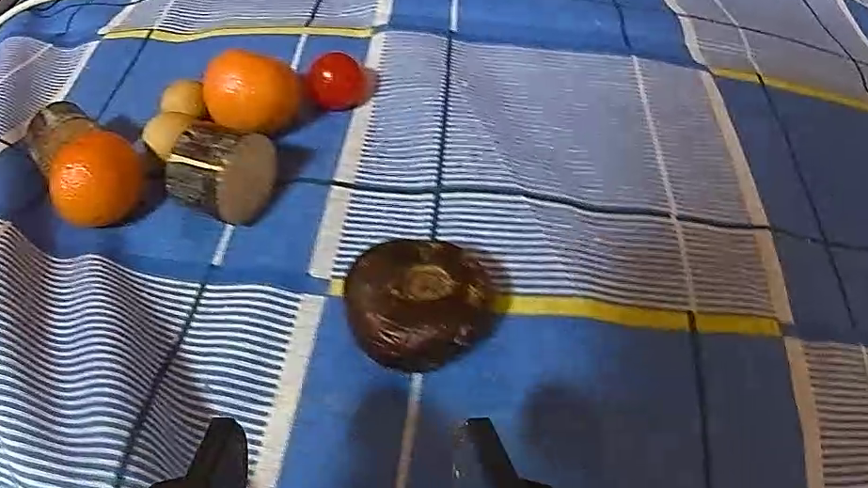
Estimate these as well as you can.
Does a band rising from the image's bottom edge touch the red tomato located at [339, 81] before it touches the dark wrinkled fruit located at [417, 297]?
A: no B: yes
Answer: A
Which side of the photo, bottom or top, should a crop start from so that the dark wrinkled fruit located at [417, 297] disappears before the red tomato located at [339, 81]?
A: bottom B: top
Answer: A
